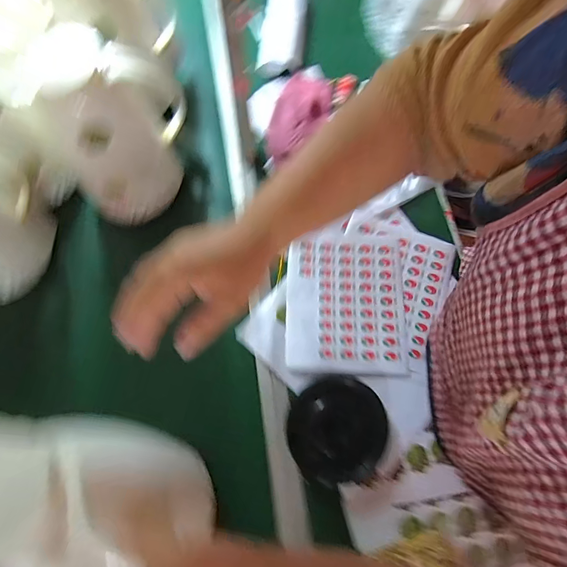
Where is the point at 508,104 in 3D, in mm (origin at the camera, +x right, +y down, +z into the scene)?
(146, -117, 242)

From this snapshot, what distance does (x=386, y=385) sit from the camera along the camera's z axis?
1.811 ft

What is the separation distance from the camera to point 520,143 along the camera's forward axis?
0.25 meters

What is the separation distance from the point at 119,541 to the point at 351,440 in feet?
1.07

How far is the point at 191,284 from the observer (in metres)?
0.27

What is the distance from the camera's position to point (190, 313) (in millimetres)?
283

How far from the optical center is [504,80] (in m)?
0.24

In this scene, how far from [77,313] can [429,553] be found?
601 millimetres

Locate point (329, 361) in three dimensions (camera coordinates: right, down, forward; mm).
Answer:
(69, 118, 561)

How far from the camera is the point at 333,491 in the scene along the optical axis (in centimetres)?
50.0

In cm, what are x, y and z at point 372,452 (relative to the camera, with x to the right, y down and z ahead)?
(12.3, 23.6, 51.7)

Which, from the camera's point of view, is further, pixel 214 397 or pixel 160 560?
pixel 214 397

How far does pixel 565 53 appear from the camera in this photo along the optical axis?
213mm

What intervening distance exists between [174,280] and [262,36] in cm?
75.3

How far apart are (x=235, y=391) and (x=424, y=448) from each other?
29.1cm

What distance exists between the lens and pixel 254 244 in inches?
11.56

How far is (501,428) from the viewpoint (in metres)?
0.26

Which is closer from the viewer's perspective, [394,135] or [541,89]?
[541,89]

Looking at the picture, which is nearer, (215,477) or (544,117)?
(544,117)

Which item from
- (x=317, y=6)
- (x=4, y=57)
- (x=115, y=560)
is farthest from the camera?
(x=317, y=6)

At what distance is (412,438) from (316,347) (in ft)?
0.61

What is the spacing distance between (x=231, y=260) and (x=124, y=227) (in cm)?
41.6

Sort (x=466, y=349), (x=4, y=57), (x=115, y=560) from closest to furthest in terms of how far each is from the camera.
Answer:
(x=115, y=560)
(x=466, y=349)
(x=4, y=57)
